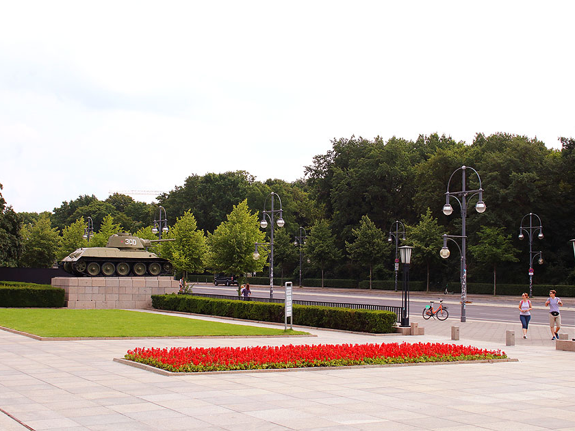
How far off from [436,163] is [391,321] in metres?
48.0

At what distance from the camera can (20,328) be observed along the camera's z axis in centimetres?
2179

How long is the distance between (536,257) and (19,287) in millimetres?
45633

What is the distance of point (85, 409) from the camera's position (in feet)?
28.9

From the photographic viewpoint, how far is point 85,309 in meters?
36.1

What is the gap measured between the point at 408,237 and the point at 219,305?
38.1 metres

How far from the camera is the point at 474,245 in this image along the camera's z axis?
2387 inches

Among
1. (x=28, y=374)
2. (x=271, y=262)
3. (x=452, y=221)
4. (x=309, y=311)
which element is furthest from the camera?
(x=452, y=221)

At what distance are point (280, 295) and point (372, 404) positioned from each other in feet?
153

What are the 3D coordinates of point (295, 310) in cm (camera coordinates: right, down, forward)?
(33, 395, 2692)

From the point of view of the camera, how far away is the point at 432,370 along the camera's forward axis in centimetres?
1402

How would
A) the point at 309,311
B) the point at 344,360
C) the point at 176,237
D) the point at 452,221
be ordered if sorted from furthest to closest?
the point at 452,221 > the point at 176,237 > the point at 309,311 > the point at 344,360

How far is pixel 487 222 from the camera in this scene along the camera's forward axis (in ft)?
199

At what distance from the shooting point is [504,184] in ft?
200

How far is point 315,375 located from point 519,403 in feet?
13.8

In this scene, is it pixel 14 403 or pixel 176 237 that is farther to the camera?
pixel 176 237

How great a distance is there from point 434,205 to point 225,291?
24.1 m

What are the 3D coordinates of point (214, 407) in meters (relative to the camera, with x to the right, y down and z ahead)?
(-1.02, 2.68, 9.12)

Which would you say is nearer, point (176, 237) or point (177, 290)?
point (177, 290)

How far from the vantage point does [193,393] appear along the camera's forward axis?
10316 millimetres

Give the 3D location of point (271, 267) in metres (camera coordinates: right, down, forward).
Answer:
(-1.06, 3.47, 43.17)

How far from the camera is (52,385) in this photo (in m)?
10.8

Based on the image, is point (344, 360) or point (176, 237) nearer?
point (344, 360)
